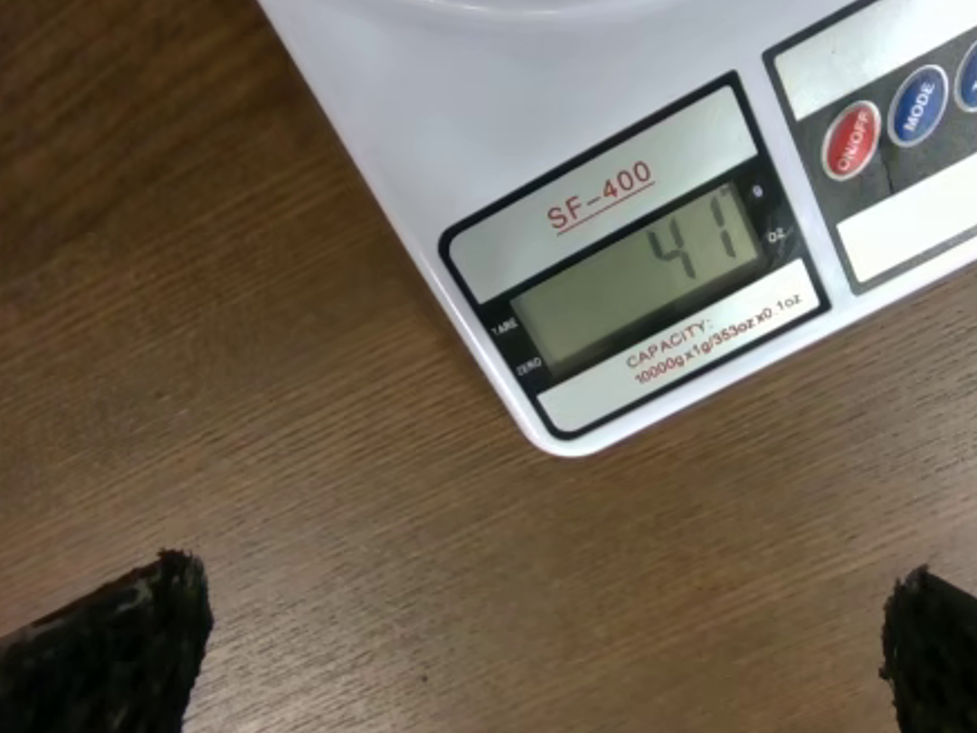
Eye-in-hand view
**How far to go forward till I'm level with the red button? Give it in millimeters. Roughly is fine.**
80 millimeters.

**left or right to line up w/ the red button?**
Right.

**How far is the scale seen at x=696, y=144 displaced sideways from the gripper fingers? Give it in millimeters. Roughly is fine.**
Right 28 millimeters.

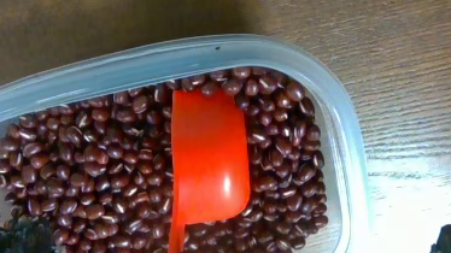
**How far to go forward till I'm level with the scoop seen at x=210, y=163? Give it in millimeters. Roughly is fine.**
49 millimeters.

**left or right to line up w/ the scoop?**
Left.

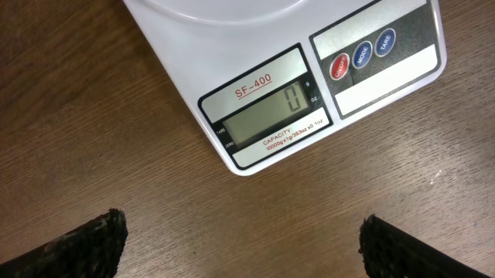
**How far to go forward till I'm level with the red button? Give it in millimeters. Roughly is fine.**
82 millimeters.

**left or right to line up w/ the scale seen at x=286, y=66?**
Right.

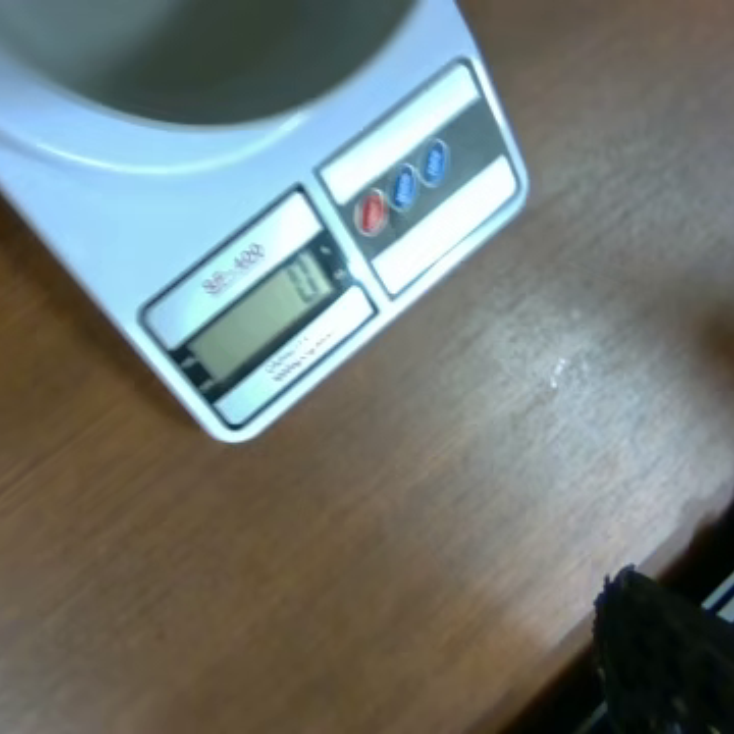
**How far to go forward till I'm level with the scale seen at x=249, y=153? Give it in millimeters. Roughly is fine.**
137 millimeters.

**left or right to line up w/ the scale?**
Left.

